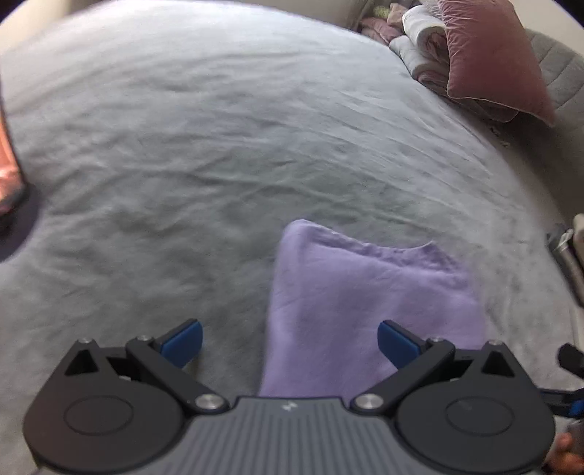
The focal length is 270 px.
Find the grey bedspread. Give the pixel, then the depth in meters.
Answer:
(219, 154), 0.228 meters

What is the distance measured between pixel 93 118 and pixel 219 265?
9.30 inches

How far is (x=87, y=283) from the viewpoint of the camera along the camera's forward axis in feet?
0.45

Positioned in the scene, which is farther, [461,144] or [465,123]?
[465,123]

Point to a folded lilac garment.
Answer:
(368, 303)

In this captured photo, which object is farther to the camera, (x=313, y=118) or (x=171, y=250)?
(x=313, y=118)

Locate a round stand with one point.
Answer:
(8, 183)

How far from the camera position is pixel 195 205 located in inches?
7.51

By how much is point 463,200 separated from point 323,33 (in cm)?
86.5

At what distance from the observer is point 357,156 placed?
0.947 ft

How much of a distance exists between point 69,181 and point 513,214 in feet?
2.12

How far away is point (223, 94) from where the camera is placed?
0.955 ft

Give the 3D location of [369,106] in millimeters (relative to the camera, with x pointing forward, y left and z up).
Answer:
(398, -136, 256)

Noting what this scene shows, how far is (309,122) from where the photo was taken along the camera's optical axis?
302mm

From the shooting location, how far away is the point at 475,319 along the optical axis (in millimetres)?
173

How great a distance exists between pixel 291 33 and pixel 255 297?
0.82 meters

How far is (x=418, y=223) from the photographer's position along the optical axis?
0.26m

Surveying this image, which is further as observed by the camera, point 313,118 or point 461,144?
point 461,144

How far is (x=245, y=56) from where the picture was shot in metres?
0.39

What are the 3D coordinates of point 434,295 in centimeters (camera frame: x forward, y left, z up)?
(18.0, -10.7, -2.8)

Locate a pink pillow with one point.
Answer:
[493,58]
